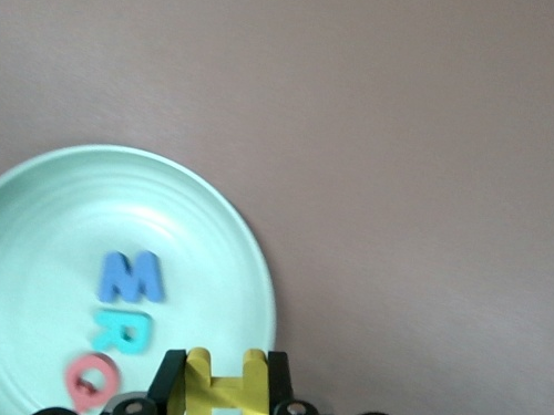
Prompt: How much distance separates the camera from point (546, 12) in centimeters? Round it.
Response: 29

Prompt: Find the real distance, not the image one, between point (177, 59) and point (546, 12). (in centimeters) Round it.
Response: 24

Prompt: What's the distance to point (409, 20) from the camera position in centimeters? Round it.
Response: 28

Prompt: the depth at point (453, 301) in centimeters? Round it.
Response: 28

